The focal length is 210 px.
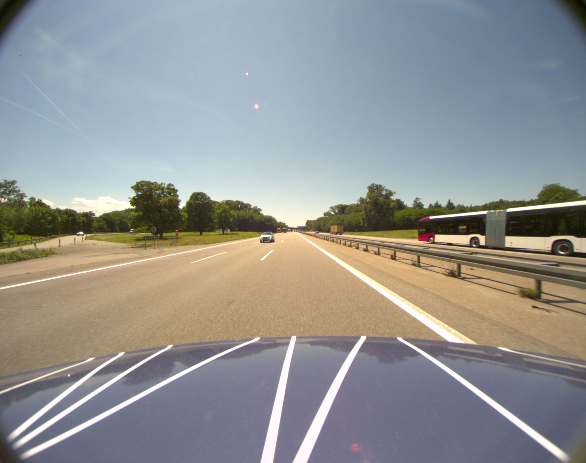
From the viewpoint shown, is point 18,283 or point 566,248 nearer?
point 18,283

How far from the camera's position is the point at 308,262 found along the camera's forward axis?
35.3ft

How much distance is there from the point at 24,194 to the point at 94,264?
4778cm

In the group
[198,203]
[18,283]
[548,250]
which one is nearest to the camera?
[18,283]

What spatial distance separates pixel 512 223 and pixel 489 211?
2.37 metres

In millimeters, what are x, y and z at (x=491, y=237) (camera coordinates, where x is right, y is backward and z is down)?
(16508, -17235, 349)

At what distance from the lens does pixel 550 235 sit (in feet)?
46.0

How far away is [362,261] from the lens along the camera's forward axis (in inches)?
416

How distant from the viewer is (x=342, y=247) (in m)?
18.2

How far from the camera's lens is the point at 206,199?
80.0m

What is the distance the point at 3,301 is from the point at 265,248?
48.6 feet

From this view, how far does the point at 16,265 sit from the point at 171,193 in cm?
3619

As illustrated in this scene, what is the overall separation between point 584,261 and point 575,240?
147cm

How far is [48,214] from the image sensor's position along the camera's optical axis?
6643 centimetres

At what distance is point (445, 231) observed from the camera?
893 inches

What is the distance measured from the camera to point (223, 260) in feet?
41.2

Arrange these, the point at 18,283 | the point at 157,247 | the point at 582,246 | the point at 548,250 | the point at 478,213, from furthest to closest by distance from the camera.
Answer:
1. the point at 157,247
2. the point at 478,213
3. the point at 548,250
4. the point at 582,246
5. the point at 18,283

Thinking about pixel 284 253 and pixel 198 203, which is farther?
pixel 198 203

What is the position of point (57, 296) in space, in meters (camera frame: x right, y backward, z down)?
(-6.91, -6.01, 1.83)

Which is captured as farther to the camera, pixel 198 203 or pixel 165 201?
pixel 198 203

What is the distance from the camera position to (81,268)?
36.8ft

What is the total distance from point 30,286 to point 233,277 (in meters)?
7.51

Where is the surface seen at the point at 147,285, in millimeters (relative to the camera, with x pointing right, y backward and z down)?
(-4995, -6996, 1741)
